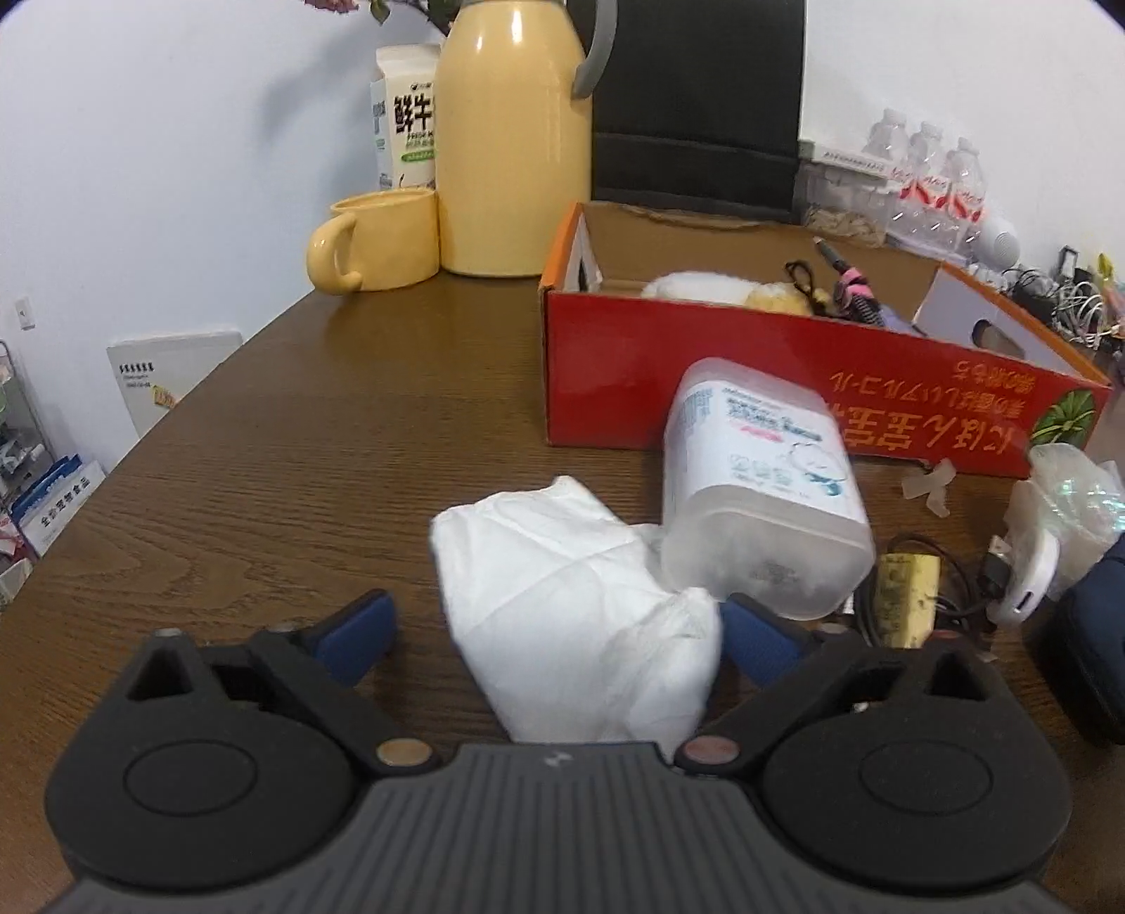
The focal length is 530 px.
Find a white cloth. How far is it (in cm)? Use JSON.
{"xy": [564, 626], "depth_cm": 14.2}
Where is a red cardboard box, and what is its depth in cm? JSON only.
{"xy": [927, 398], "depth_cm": 19.1}
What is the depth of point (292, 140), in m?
0.568
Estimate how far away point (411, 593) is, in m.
0.166
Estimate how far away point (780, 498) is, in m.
0.134
